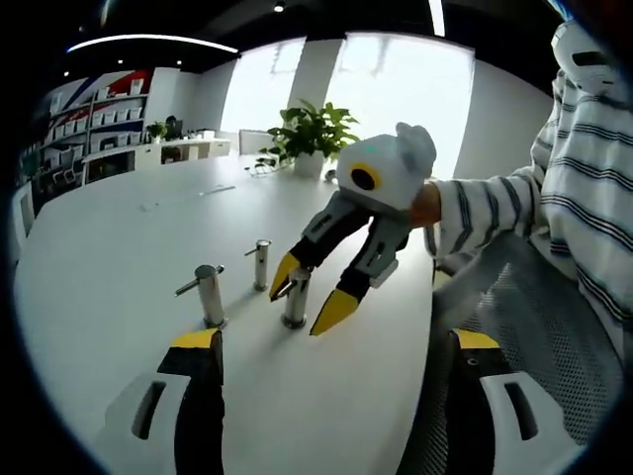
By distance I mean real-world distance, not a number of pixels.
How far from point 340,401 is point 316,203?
0.514 metres

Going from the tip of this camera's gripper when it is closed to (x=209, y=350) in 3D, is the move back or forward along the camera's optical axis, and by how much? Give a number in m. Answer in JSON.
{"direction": "back", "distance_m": 0.041}

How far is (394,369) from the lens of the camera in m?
0.175

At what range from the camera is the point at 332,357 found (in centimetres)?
17.9

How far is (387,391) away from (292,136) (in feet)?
2.933

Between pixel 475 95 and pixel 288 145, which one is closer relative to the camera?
pixel 288 145

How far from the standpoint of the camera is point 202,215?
37.2 cm

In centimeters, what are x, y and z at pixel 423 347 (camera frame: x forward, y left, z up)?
(20.5, -10.8, -12.3)

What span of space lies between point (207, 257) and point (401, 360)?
28.1cm

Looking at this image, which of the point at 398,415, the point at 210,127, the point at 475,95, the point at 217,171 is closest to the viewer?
the point at 398,415

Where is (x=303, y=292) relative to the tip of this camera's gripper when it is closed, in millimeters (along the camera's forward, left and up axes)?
(68, 28, 14)

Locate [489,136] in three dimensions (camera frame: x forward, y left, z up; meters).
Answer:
(1.627, -1.777, 1.193)

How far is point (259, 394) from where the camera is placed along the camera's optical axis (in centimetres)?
12.8

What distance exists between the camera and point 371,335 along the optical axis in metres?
0.212

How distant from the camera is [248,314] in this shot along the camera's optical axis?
201mm

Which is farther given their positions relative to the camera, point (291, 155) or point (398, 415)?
point (291, 155)

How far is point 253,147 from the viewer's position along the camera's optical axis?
156.6 cm

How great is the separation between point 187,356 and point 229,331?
0.396 ft

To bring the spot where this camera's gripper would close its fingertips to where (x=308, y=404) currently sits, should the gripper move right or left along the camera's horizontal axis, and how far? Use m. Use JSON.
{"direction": "left", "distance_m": 0.022}

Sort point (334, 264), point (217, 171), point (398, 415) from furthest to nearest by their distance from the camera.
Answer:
1. point (217, 171)
2. point (334, 264)
3. point (398, 415)

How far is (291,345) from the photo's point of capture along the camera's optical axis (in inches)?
7.11

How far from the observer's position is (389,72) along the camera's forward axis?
6.213 feet

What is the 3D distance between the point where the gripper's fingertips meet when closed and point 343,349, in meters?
0.089

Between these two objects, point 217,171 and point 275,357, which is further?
point 217,171

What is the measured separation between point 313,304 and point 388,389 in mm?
129

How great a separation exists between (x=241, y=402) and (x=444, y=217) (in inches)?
10.68

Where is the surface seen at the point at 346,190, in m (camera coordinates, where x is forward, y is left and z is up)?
(0.195, -0.015, 0.049)
